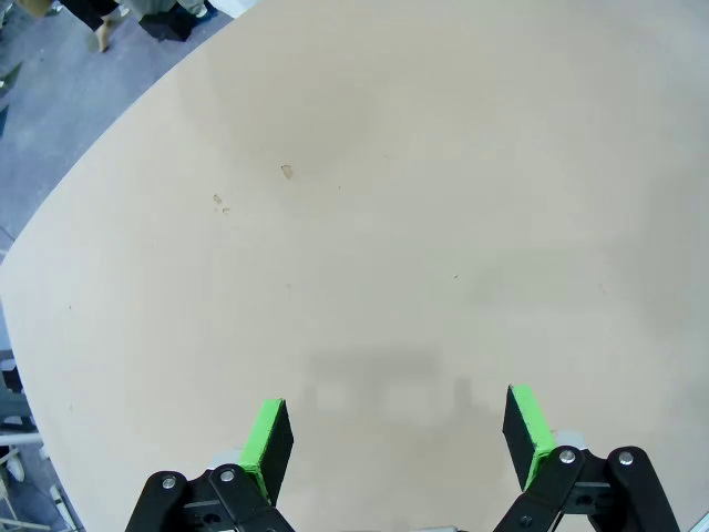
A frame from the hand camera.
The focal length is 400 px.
[request] The spot at pixel 376,53 is how far from the camera, in cm? Number only.
[reply] 28.0
[request] From the camera, how far is the spot at pixel 267,136, in cm? Number only.
[reply] 28.8
[request] Please report the distance between the lens and the spot at pixel 676,246. Answer in cm. Number only.
[reply] 21.0
